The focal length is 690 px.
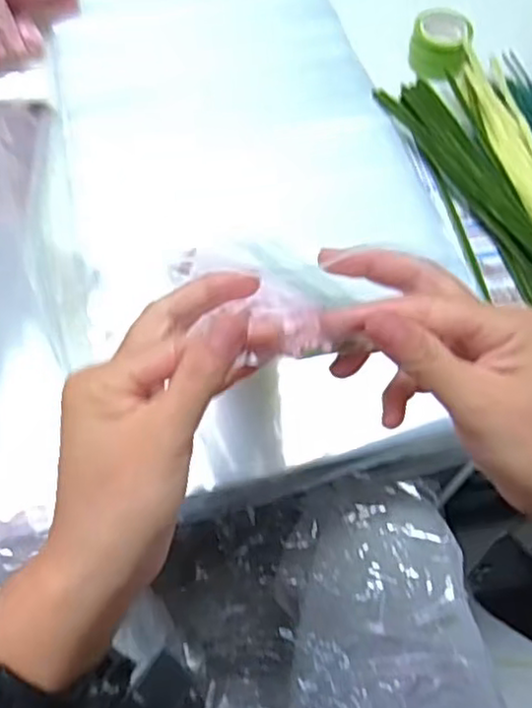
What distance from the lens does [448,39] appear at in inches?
27.21

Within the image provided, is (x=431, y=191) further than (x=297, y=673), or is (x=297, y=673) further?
(x=431, y=191)

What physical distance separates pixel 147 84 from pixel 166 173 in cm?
20.4

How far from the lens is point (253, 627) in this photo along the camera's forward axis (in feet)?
1.775

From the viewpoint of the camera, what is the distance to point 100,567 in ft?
0.804

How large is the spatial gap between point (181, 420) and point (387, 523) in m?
0.349

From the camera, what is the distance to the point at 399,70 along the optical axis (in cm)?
80.2

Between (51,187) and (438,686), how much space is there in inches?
20.26

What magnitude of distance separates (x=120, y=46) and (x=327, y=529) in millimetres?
607

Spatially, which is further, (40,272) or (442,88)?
(442,88)

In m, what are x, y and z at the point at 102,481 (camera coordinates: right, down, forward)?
(-0.059, 0.046, 0.247)

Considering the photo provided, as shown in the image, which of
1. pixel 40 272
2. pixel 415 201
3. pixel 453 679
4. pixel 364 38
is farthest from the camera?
pixel 364 38

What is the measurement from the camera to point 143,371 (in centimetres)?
26.1

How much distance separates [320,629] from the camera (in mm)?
537

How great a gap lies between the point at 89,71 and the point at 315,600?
0.630 m

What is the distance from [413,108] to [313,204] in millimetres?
151

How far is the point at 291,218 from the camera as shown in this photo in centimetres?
62.4

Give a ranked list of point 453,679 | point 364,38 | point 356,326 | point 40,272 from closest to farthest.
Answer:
1. point 356,326
2. point 453,679
3. point 40,272
4. point 364,38

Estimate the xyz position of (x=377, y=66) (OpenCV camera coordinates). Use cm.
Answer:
(13.2, -34.1, 81.1)

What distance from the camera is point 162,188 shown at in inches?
25.11

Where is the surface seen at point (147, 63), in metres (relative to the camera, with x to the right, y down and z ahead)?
(-0.140, -0.343, 0.802)

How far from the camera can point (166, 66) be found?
79.9 cm

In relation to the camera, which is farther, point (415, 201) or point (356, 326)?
point (415, 201)
